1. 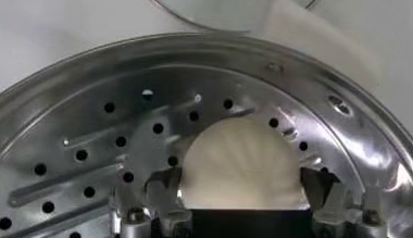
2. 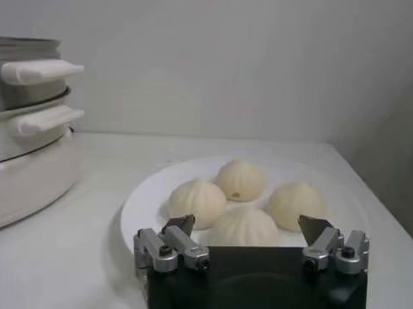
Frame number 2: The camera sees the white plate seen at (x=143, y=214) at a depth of 37.2 cm.
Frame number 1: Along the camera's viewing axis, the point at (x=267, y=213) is 16.2 cm out.
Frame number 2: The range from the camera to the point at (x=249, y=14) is 58.7 cm.
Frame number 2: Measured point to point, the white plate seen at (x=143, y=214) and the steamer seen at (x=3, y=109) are 19.7 cm apart.
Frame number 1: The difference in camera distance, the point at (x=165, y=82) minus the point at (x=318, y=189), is 3.7 cm.
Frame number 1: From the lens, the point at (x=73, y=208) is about 25.6 cm away.
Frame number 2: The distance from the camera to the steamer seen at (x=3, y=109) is 33.0 cm.
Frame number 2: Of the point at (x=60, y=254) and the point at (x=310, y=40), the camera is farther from the point at (x=310, y=40).
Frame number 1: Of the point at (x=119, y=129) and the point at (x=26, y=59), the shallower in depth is the point at (x=119, y=129).
